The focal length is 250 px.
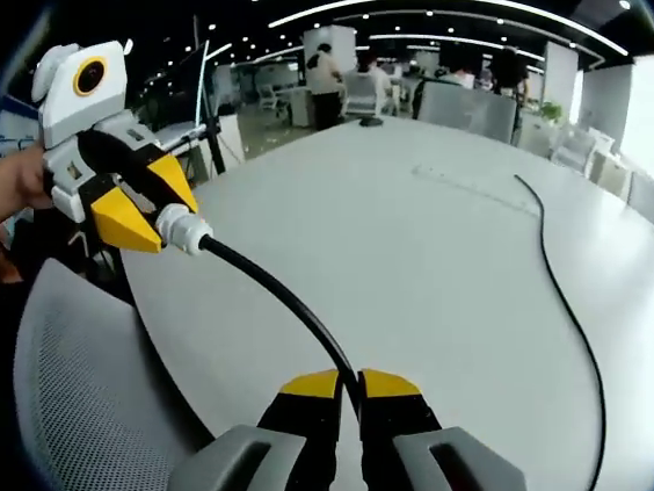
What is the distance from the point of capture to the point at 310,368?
208 mm

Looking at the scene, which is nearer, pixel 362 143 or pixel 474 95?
pixel 362 143

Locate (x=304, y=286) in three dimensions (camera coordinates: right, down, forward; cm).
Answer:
(-2.7, 4.8, 28.9)

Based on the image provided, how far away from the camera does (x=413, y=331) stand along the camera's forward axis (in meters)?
0.23

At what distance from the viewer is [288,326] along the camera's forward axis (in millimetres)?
246

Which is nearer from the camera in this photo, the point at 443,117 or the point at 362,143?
the point at 362,143

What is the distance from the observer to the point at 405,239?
1.113ft

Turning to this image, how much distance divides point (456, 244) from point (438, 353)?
177 millimetres

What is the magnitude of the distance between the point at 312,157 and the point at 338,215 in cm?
30.6

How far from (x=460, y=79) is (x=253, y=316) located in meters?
3.02

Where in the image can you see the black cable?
(275, 291)

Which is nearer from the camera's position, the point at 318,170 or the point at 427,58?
the point at 318,170

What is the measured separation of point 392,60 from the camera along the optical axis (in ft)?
8.82

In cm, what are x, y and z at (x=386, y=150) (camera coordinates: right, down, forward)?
(16.7, -27.2, 64.7)

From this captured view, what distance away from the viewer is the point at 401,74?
2836 millimetres

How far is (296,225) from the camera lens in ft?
1.27

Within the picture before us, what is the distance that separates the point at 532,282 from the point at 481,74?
3.22 m

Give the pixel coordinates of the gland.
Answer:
(186, 233)

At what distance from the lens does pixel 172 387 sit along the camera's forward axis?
0.20 meters
